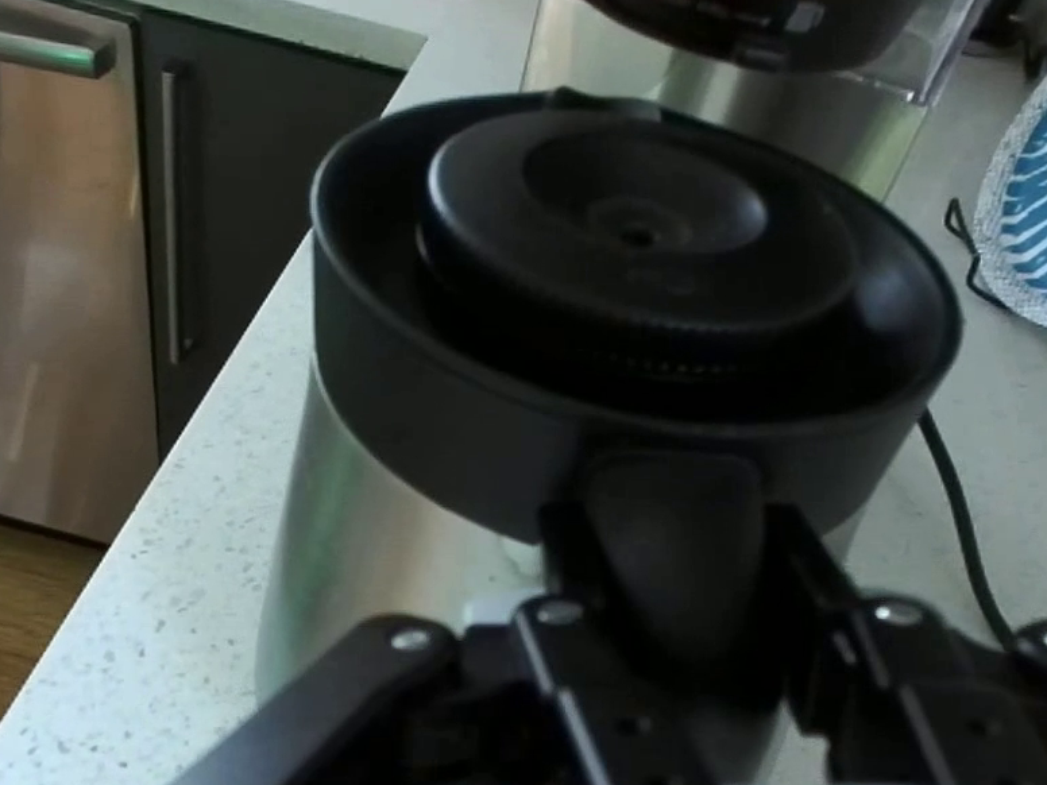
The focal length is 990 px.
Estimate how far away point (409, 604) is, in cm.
19.6
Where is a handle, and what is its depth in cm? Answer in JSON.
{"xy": [78, 58], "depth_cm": 86.6}
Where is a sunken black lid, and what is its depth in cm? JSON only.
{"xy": [613, 283], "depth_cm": 15.9}
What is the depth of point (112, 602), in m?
0.37
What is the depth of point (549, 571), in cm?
14.7
